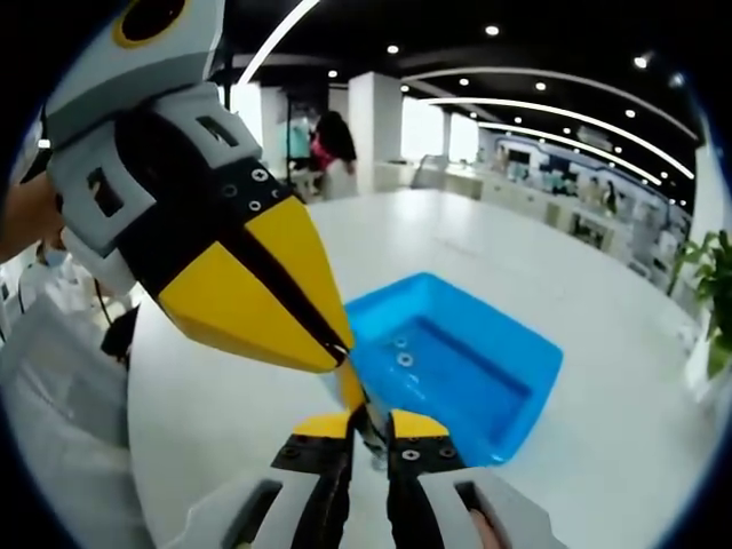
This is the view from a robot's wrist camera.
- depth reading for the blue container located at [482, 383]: 197 millimetres
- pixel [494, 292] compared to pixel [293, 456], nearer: pixel [293, 456]
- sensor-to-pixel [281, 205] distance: 67 millimetres
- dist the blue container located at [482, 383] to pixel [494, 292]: 183 millimetres
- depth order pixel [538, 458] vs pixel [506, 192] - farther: pixel [506, 192]
